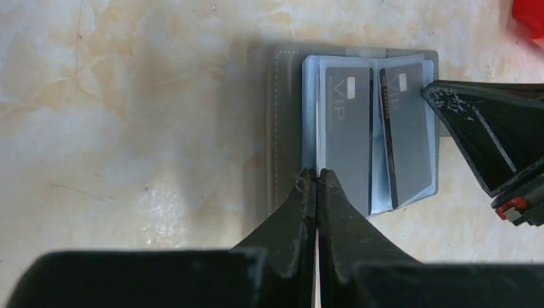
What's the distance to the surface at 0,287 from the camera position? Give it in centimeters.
15.2
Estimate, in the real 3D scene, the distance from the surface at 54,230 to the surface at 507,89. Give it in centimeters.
23.4
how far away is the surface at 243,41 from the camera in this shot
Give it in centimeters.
19.0
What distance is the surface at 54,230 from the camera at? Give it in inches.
6.2
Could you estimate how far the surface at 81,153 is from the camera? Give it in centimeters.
15.9
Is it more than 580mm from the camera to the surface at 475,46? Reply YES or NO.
NO
